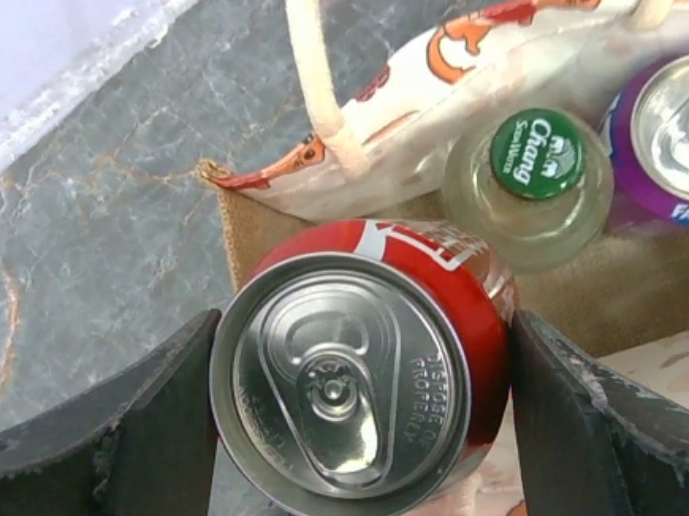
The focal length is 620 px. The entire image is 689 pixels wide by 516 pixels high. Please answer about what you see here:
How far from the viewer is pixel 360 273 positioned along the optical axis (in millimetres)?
118

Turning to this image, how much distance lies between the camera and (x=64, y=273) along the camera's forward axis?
0.393m

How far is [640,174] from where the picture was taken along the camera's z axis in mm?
213

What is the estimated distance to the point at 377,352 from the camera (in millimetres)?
119

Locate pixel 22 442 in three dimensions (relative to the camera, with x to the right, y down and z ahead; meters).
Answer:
(-0.038, 0.022, 0.076)

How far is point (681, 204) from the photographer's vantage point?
0.213m

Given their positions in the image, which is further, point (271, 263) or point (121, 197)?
point (121, 197)

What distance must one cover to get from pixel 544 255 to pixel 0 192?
350mm

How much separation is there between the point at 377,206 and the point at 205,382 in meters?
0.214

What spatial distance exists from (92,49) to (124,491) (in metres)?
0.345

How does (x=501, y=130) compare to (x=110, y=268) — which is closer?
(x=501, y=130)

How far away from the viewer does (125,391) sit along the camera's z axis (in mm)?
96

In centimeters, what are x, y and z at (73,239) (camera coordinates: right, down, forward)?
(-16.8, -1.2, 39.3)

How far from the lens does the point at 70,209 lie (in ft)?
1.293

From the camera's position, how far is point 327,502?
0.124 meters

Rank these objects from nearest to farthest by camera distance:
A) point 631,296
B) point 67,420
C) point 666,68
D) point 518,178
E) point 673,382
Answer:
point 67,420, point 518,178, point 666,68, point 673,382, point 631,296

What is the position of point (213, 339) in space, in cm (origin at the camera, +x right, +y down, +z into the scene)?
(-2.7, 1.7, 12.8)

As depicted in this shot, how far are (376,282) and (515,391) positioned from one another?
4.1 centimetres

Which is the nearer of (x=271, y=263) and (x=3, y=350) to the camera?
(x=271, y=263)

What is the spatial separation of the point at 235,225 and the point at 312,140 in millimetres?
38

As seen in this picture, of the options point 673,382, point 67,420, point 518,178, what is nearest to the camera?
point 67,420

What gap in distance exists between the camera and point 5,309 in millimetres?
402
